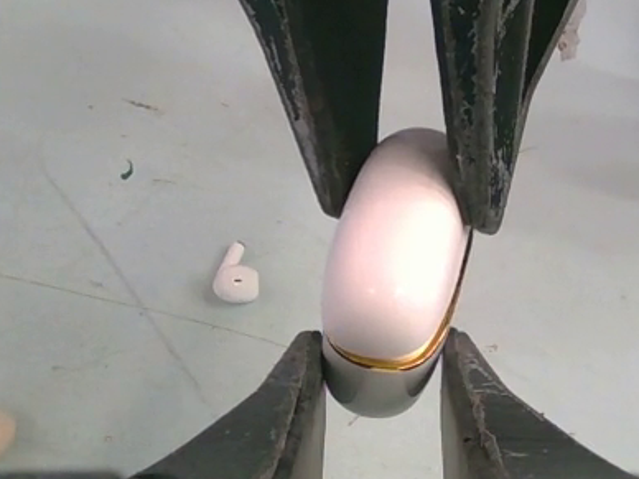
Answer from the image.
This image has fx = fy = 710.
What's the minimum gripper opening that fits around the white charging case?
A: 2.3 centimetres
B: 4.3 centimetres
A

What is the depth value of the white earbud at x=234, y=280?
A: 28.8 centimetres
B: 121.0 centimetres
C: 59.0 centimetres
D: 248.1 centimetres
A

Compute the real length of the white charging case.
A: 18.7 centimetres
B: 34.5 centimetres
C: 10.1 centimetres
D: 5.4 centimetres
D

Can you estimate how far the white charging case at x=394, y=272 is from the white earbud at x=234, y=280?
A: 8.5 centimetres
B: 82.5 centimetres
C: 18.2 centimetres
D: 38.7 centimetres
C

